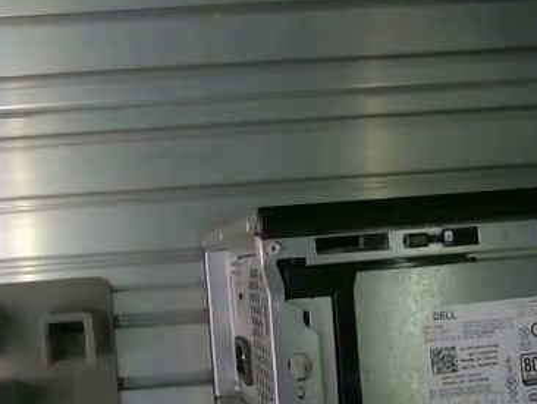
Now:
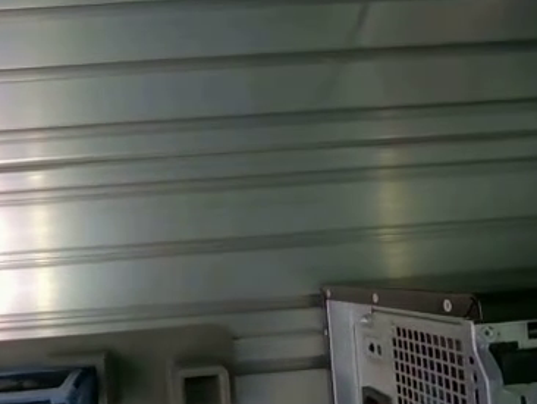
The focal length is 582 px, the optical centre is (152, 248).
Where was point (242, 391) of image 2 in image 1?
[123, 344]
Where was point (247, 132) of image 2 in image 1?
[130, 87]
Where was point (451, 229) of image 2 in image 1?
[335, 184]
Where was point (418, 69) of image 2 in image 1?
[304, 24]
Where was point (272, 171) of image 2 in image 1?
[154, 125]
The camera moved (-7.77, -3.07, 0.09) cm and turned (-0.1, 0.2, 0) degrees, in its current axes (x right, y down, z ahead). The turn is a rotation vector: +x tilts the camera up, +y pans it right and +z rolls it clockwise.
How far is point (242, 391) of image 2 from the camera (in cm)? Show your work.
Match in image 1: (123, 344)
Lens distortion: small
Corrected for the turn = (123, 344) rotated by (0.1, -0.2, 0) degrees = (121, 343)
Parallax in x = 121 - 242 = -121 px
Pixels from centre = 121 - 152 = -31 px
Depth = (focal length * move right - pixels from centre * move ahead) / parallax = (582 * (-7.77) - (-31) * 0.09) / (-121) = (-4522.14 - (-2.79)) / (-121) = -4519.35 / (-121) = 37.4 cm
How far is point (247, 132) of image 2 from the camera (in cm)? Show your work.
Match in image 1: (130, 87)
Lens distortion: small
Corrected for the turn = (130, 87) rotated by (0.1, -0.2, 0) degrees = (128, 86)
Parallax in x = 128 - 247 = -119 px
Pixels from centre = 128 - 152 = -24 px
Depth = (focal length * move right - pixels from centre * move ahead) / parallax = (582 * (-7.77) - (-24) * 0.09) / (-119) = (-4522.14 - (-2.16)) / (-119) = -4519.98 / (-119) = 38.0 cm
